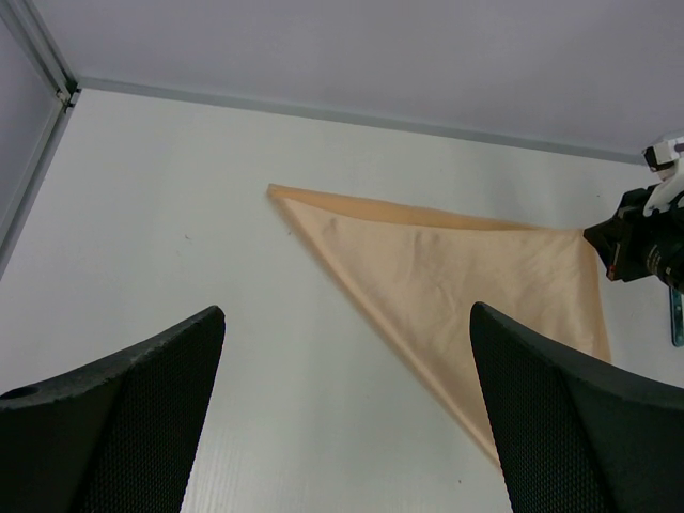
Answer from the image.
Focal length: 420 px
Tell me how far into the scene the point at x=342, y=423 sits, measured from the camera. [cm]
About 47.0 cm.
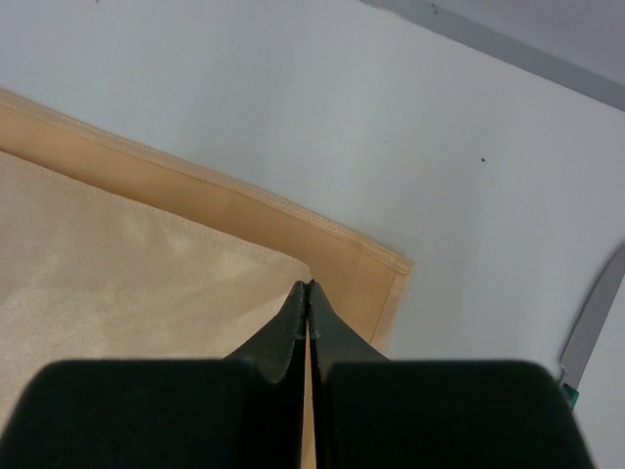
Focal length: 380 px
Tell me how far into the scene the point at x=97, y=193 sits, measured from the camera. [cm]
About 21.4 cm.
